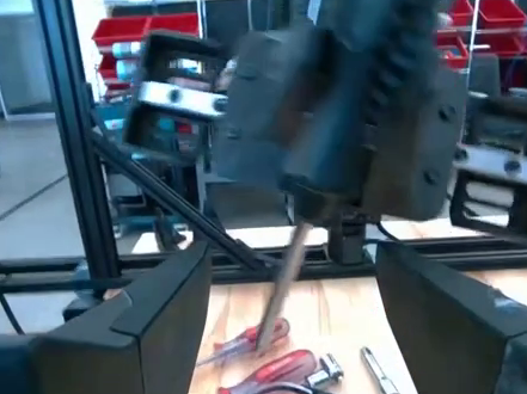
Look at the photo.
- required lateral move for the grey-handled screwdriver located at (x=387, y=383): right
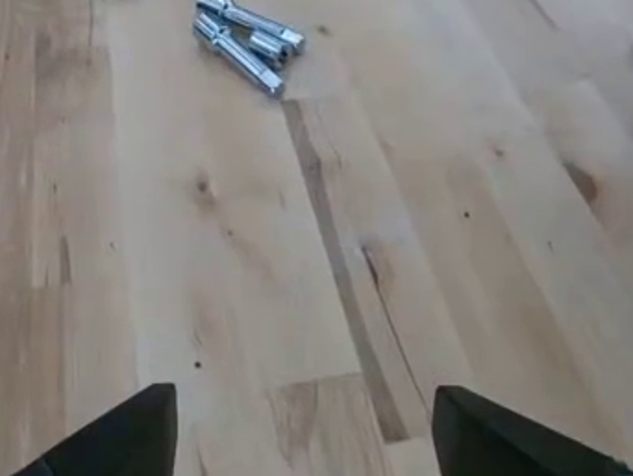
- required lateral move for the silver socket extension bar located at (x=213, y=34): left
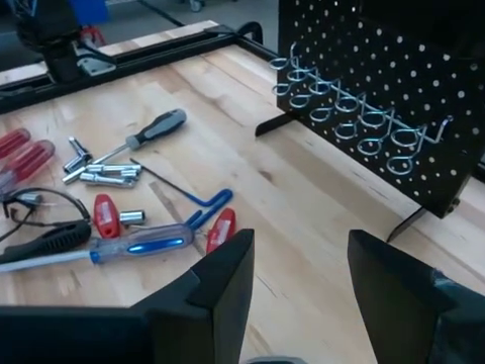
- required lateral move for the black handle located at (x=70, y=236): left
